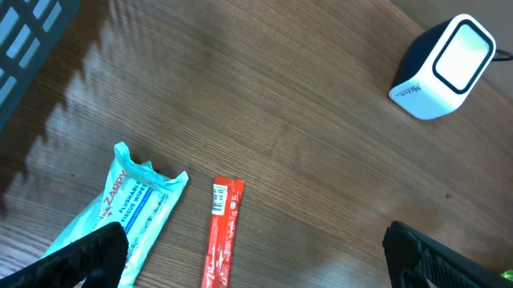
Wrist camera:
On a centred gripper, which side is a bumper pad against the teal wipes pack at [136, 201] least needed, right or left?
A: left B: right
B
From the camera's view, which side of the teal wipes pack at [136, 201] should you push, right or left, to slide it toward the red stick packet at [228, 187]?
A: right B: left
B
